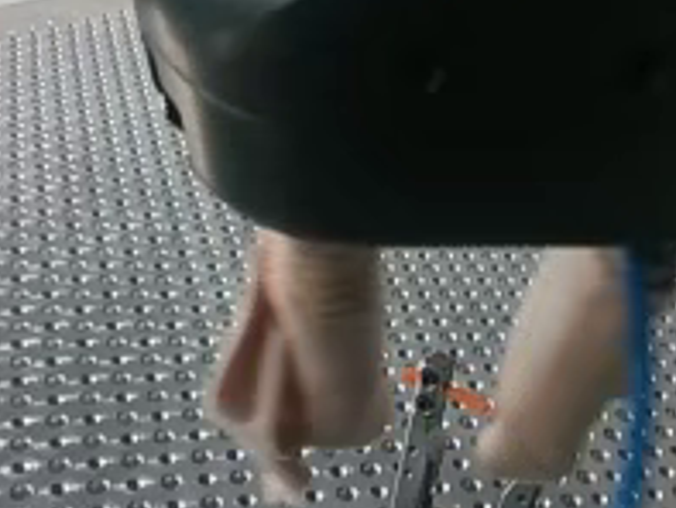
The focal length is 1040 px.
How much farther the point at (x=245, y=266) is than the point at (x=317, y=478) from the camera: 14.6 cm.
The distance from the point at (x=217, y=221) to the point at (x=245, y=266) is 5.1 cm.
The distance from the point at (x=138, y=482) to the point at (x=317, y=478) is 7.3 cm.
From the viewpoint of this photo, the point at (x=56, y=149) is 66.9 cm away.
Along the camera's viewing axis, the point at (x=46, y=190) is 61.9 cm out.
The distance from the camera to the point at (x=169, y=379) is 47.9 cm.
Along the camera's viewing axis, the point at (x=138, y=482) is 41.8 cm out.
